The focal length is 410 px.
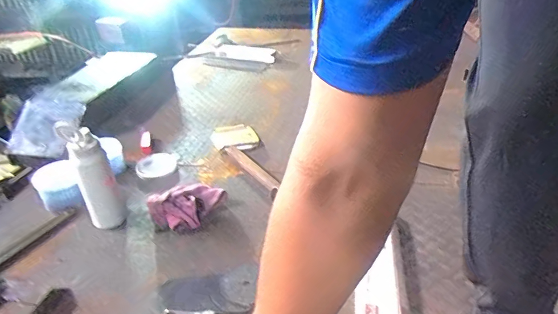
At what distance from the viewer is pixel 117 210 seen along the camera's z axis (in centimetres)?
103.9

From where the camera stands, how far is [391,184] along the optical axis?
0.292 metres

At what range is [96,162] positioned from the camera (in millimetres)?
949

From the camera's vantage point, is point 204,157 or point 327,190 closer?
point 327,190

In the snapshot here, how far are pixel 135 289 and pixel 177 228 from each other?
0.182m

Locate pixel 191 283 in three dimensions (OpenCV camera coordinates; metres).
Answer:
(-0.187, 0.271, 0.883)

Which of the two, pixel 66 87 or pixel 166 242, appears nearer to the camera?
pixel 166 242

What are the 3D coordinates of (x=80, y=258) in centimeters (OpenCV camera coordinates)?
(-46.0, 23.5, 95.5)

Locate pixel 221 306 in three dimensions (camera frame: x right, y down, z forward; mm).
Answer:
(-113, 295, 813)

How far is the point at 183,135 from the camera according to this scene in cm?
143.2

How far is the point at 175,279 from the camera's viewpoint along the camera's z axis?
89.6cm

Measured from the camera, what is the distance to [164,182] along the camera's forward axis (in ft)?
3.886

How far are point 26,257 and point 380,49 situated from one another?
102.1 centimetres

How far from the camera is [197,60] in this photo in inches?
84.58

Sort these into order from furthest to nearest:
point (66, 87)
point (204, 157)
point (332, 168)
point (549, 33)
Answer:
point (66, 87), point (204, 157), point (549, 33), point (332, 168)

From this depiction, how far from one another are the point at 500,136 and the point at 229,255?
673 millimetres

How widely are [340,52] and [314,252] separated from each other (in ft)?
0.514

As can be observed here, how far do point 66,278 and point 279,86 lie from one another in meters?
1.127

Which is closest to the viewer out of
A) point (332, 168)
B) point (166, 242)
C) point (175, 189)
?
point (332, 168)

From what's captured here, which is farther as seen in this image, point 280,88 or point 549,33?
point 280,88

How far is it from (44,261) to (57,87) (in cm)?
89.6

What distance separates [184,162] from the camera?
51.48 inches

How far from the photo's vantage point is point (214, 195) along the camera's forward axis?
1.084 meters
